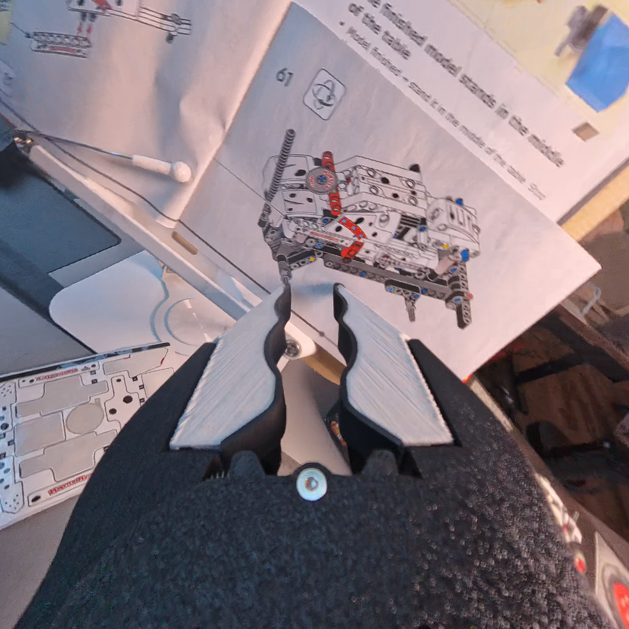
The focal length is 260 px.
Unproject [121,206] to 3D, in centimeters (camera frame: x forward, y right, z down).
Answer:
(14.8, -10.8, -6.0)

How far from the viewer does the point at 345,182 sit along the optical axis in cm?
13.6

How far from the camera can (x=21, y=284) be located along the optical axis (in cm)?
25.1

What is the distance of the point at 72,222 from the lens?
1.012ft

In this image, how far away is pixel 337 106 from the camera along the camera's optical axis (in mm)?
127

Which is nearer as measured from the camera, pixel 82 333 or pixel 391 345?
pixel 391 345

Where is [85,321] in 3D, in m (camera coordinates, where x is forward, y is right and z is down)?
(0.258, -0.224, 0.007)

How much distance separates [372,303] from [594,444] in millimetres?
2249

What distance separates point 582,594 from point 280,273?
0.30m

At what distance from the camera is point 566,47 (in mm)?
111

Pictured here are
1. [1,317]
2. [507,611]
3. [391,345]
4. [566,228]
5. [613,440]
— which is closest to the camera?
[507,611]

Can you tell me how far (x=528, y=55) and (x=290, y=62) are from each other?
0.10 meters

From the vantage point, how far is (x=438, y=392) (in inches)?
2.98

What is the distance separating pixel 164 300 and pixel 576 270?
0.35 m

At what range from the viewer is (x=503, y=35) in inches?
4.43

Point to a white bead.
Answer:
(177,170)

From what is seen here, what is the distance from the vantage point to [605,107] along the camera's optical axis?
0.382 ft

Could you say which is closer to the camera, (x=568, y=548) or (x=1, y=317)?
(x=568, y=548)
